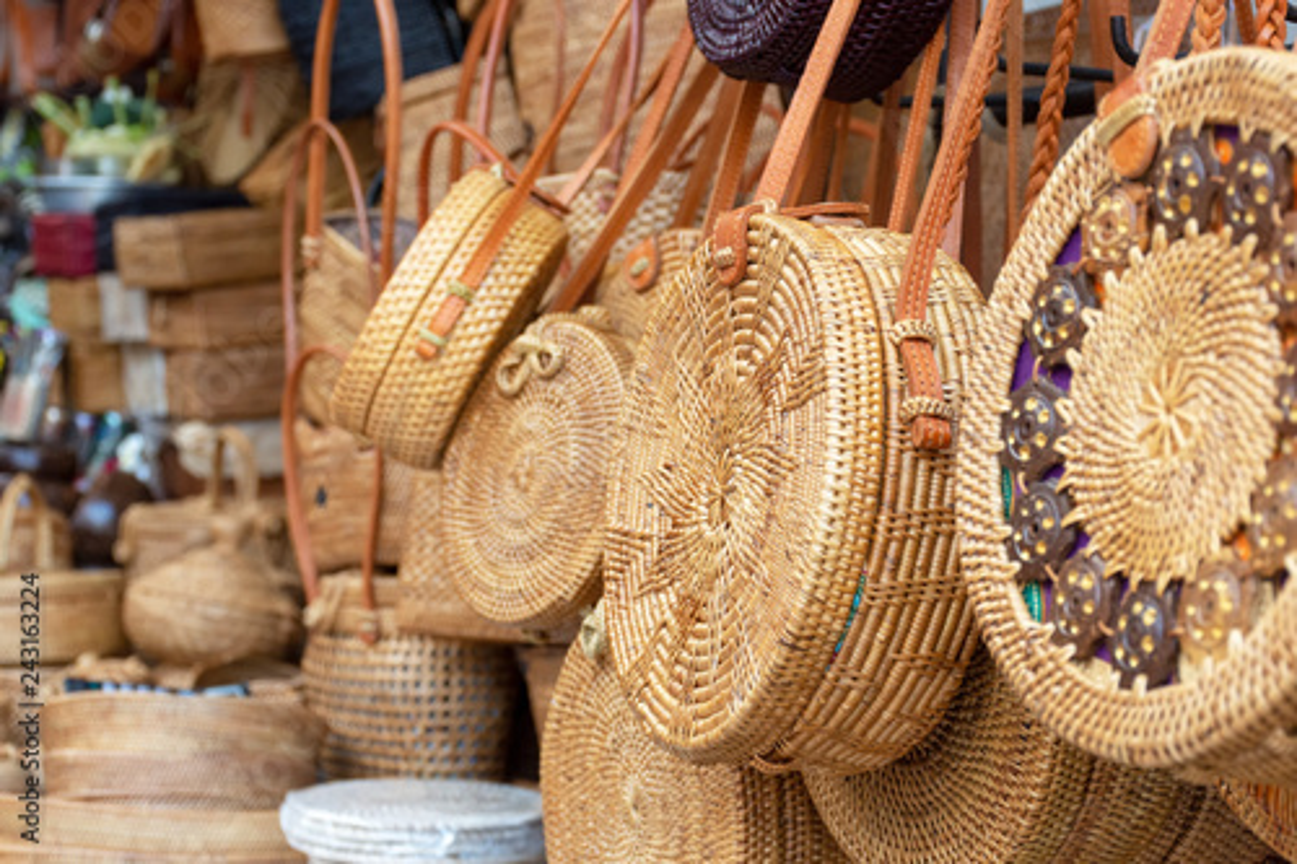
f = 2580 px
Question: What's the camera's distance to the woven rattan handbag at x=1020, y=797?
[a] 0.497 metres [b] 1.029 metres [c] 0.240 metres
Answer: b

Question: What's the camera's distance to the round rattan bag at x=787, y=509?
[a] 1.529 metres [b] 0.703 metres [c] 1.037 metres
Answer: c

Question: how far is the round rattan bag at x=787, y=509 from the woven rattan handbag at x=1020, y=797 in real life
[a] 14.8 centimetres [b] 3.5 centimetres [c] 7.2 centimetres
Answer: a

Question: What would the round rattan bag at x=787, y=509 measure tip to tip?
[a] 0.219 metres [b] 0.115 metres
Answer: a

